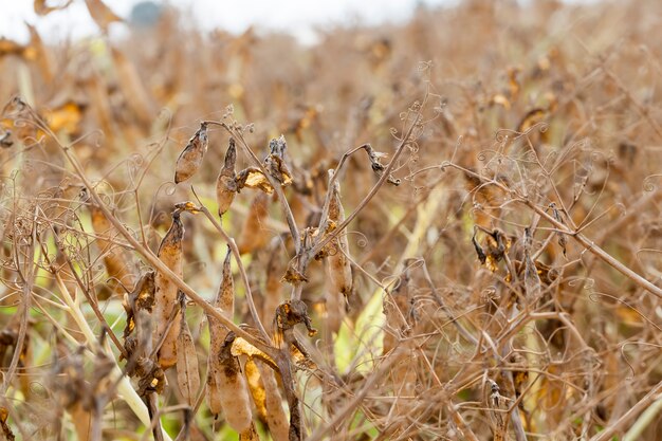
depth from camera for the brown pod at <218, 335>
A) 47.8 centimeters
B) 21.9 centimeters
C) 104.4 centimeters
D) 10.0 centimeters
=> A)
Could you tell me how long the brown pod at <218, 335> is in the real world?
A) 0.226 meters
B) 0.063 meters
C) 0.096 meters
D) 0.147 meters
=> B)
